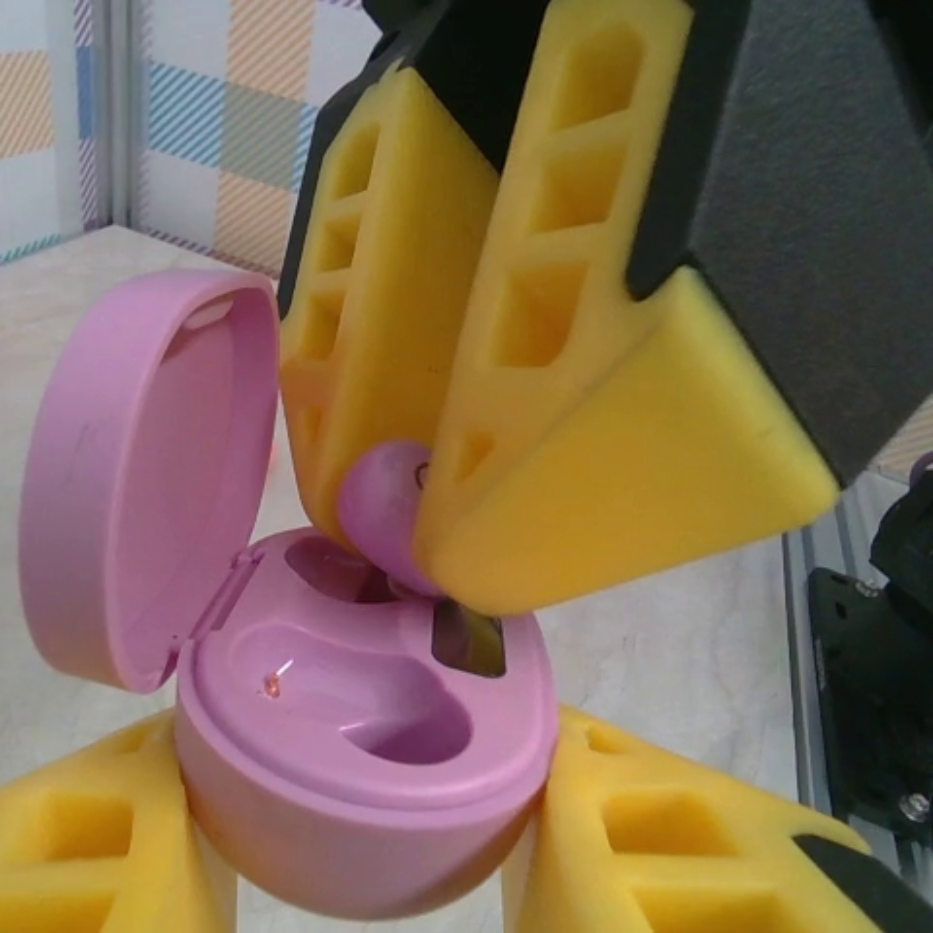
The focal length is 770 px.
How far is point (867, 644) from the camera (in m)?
0.431
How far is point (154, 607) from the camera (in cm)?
8.0
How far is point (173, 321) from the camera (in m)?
0.063
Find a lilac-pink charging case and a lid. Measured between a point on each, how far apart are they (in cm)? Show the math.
Lilac-pink charging case: at (366, 776), depth ≈ 6.1 cm
Lid: at (107, 504), depth ≈ 5.5 cm
Difference in the image plane ≈ 2.9 cm
Depth difference = 6.1 - 5.5 = 0.6 cm
Total distance = √(difference in the image plane² + depth difference²) = √(2.9² + 0.6²) = 3.0 cm
